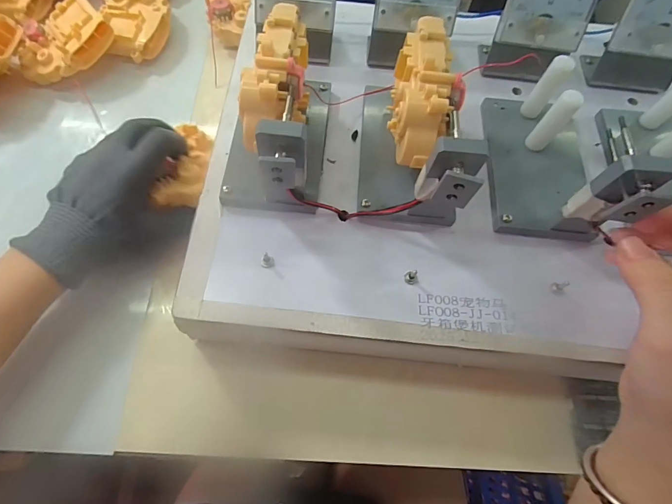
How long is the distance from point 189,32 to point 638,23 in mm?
436

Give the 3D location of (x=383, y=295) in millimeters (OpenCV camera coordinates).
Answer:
(31, 28, 262)

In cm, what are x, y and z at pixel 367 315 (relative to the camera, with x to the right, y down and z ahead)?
(2.0, 4.1, 25.6)

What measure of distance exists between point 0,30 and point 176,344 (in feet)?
1.168

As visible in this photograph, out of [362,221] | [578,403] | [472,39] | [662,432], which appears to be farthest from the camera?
[472,39]

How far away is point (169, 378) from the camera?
0.301 meters

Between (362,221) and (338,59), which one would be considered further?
(338,59)

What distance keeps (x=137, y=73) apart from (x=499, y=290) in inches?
16.47

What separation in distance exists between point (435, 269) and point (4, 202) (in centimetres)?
38.2

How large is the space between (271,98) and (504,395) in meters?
0.277

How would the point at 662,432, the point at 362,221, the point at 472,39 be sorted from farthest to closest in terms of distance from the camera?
the point at 472,39
the point at 362,221
the point at 662,432

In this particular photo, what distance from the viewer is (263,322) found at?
0.823 feet

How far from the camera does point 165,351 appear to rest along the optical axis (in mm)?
303

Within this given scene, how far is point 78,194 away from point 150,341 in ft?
0.404

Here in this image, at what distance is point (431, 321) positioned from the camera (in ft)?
0.851

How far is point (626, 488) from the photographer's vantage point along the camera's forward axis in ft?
0.768

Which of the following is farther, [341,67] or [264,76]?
[341,67]

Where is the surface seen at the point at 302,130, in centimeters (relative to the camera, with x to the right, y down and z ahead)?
(-1.9, -6.6, 20.8)

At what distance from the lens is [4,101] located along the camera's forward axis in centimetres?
37.1

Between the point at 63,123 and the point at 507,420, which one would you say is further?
the point at 63,123

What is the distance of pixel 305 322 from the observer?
0.253m

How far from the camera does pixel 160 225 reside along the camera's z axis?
306 millimetres

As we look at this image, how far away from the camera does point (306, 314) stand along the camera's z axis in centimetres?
25.5
